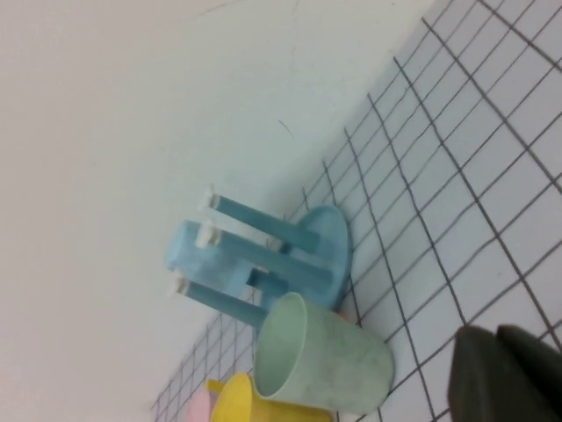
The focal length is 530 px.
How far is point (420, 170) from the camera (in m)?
0.441
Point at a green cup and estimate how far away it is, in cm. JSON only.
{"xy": [320, 355], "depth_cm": 33.8}
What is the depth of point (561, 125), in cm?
32.8
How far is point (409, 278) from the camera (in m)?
0.399
